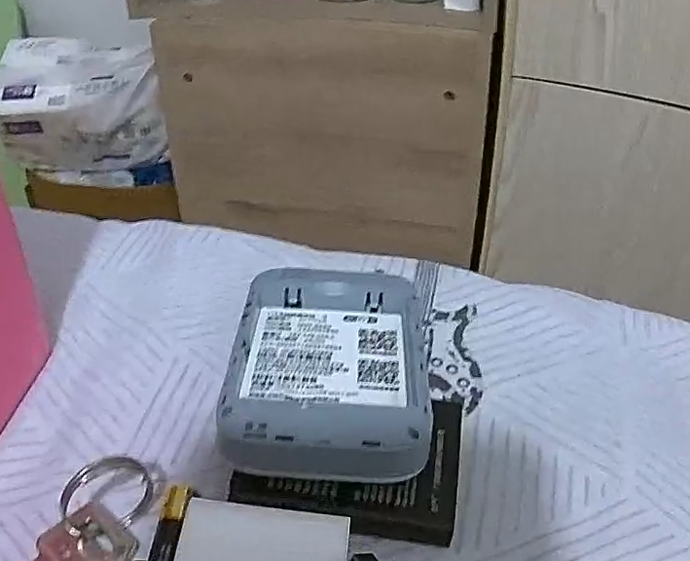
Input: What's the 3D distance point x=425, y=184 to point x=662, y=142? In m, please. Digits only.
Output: 0.342
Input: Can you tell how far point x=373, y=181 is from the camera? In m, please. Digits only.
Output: 1.059
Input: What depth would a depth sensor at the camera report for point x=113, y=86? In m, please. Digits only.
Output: 1.177
